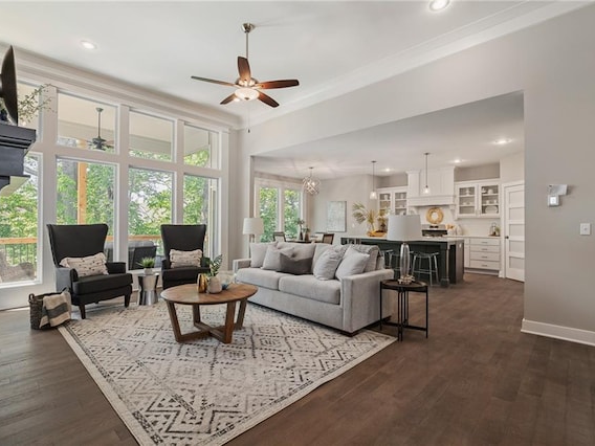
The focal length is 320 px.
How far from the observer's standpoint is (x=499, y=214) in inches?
310

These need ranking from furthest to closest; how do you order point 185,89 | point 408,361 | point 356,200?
point 356,200 → point 185,89 → point 408,361

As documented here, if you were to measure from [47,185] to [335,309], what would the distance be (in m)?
4.63

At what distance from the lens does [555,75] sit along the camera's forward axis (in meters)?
3.35

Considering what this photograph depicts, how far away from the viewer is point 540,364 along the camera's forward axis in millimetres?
2741

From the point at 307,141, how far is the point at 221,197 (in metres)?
2.38

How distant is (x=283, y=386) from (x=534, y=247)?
310 centimetres

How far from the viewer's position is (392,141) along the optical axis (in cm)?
588

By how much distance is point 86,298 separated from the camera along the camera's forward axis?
155 inches

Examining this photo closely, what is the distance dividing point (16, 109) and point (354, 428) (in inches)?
103

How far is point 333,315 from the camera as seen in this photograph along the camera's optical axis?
11.3ft

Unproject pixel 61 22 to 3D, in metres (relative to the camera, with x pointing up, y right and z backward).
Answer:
(2.41, -2.84, -3.77)

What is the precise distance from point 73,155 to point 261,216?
214 inches

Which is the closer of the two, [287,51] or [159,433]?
[159,433]

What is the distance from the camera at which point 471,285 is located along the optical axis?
6.30 meters

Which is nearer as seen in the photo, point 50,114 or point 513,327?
point 513,327

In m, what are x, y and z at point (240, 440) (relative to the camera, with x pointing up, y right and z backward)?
(-1.22, -0.32, -1.77)

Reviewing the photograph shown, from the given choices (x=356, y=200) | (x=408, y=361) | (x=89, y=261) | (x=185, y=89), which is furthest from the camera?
(x=356, y=200)

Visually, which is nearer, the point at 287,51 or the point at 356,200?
the point at 287,51

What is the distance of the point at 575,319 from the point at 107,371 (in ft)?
14.6

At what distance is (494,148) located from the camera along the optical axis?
21.2 feet

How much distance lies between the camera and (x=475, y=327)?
3.71 m

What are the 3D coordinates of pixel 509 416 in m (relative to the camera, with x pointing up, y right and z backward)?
(-1.22, 1.34, -2.02)
